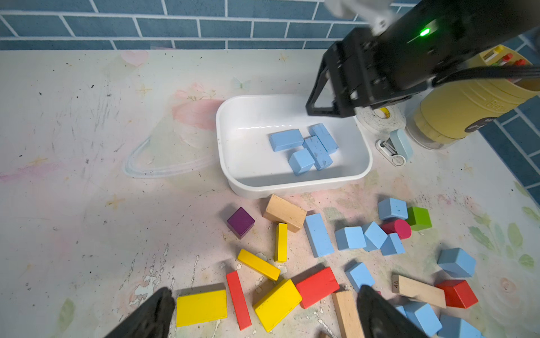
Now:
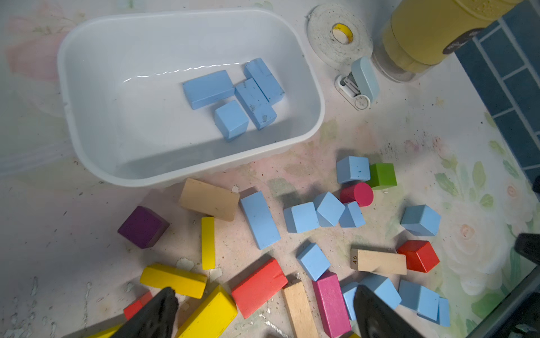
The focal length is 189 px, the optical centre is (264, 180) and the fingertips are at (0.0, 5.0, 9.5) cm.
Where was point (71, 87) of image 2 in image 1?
[220, 130]
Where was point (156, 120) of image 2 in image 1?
[250, 155]
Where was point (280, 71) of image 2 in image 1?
[336, 133]
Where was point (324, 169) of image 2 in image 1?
[368, 207]
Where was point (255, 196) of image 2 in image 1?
[316, 216]
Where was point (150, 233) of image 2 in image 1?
[247, 226]
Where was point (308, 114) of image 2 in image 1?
[358, 162]
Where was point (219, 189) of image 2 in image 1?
[293, 205]
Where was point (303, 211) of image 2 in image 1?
[353, 232]
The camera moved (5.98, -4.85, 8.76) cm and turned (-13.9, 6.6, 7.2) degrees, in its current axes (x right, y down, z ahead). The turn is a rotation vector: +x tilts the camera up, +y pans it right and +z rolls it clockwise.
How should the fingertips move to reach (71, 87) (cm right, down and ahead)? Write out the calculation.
Same point in image 1: (220, 130)
Lens distortion: small
Without the rotation = (220, 130) rotated by (13.9, -6.6, -7.2) degrees = (180, 82)
Shift in x = 180 - 71 = 109 px
Pixels from centre = 180 - 264 = -84 px
Depth = (focal length * move right - pixels from centre * move ahead) / shift = (189 * 5.98 - (-84) * 8.76) / 109 = (1130.22 - (-735.84)) / 109 = 1866.06 / 109 = 17.1 cm
Right of the camera ~ -17.4 cm
Down from the camera ~ -8.0 cm
Offset = (right, down, depth) - fingertips = (-17.4, -8.0, 17.1) - (0.0, 5.0, 9.5) = (-17.4, -13.0, 7.6) cm
Is that point where the fingertips would close? no
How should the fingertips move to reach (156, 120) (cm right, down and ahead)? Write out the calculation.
Same point in image 1: (250, 155)
Lens distortion: small
Without the rotation = (250, 155) rotated by (13.9, -6.6, -7.2) degrees = (220, 109)
Shift in x = 220 - 156 = 64 px
Pixels from centre = 220 - 264 = -44 px
Depth = (focal length * move right - pixels from centre * move ahead) / shift = (189 * 5.98 - (-44) * 8.76) / 64 = (1130.22 - (-385.44)) / 64 = 1515.66 / 64 = 23.7 cm
Right of the camera ~ -13.4 cm
Down from the camera ~ -7.1 cm
Offset = (right, down, depth) - fingertips = (-13.4, -7.1, 23.7) - (0.0, 5.0, 9.5) = (-13.4, -12.1, 14.2) cm
Is that point where the fingertips would close? no
